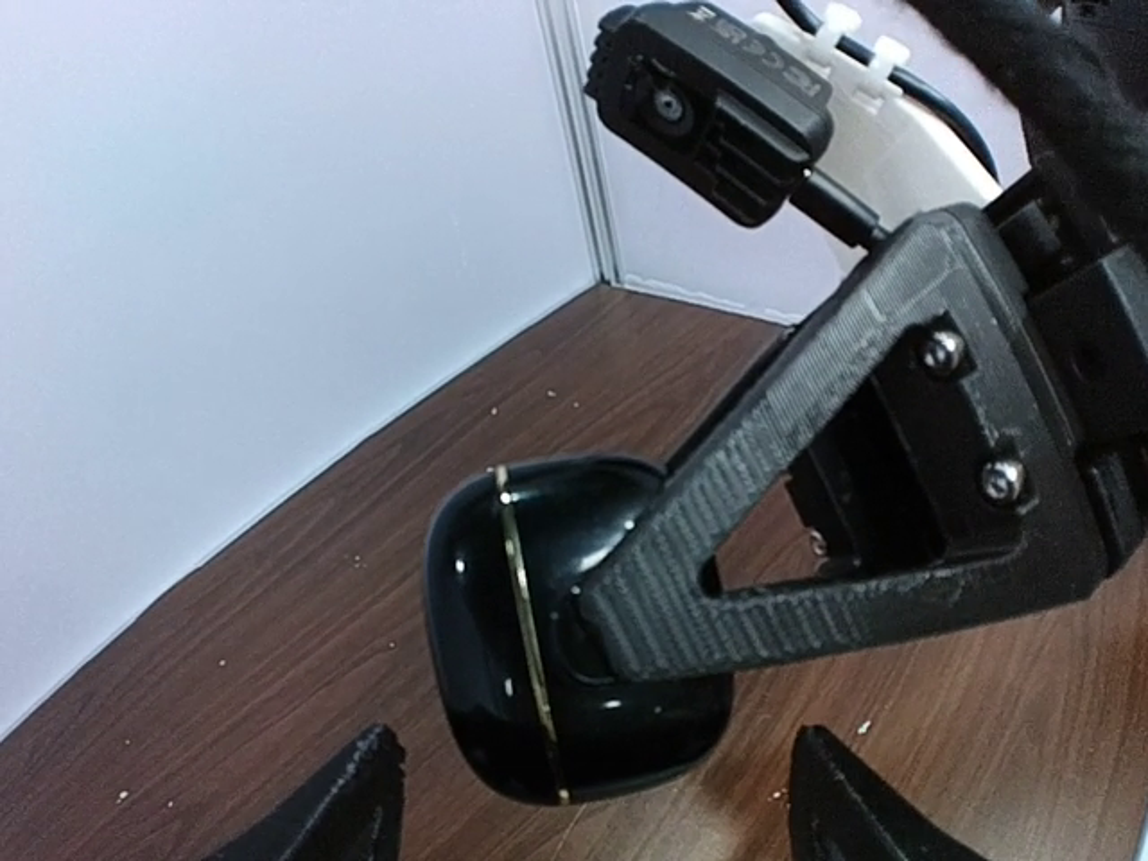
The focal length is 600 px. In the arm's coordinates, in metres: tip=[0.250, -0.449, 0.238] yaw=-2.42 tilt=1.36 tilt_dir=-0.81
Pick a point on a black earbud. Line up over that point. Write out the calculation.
Black earbud: pixel (551, 730)
Spot straight below the gripper: (595, 762)
Offset right in the picture ≈ -0.003 m
Offset up in the picture ≈ -0.002 m
Picture right, in the arm's axes = (cos(yaw), sin(yaw)) = (cos(-2.42), sin(-2.42)) = (-0.751, -0.661)
Picture up, in the arm's axes = (-sin(yaw), cos(yaw)) = (0.661, -0.751)
Move = offset right × picture right + offset up × picture up = -0.003 × (-0.751, -0.661) + (-0.002) × (0.661, -0.751) = (0.001, 0.003) m
New position = tip + move = (0.250, -0.449) + (0.001, 0.003) = (0.251, -0.446) m
Distance to move = √(0.001² + 0.003²) = 0.003 m
Already lined up (within 0.02 m)? 0.003 < 0.02, so yes
